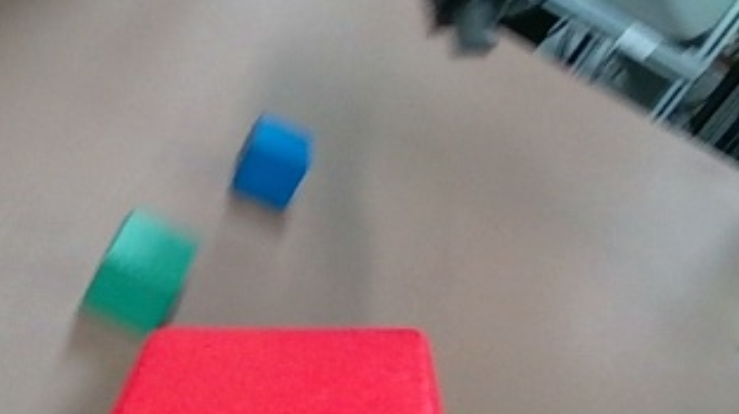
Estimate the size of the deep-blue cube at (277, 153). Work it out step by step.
True span: about 7.0 cm
Endpoints: (254, 200), (292, 124)
Apparent span = sqrt((292 - 254)^2 + (200 - 124)^2) = 85 px
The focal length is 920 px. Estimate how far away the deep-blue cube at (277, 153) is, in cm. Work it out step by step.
Depth = focal length * true span / apparent span = 920 * 7.0 / 85 = 75.8 cm
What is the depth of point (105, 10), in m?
0.893
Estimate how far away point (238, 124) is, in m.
0.843
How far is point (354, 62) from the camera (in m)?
1.085
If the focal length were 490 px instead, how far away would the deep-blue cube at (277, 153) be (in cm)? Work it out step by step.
Depth = focal length * true span / apparent span = 490 * 7.0 / 85 = 40.4 cm
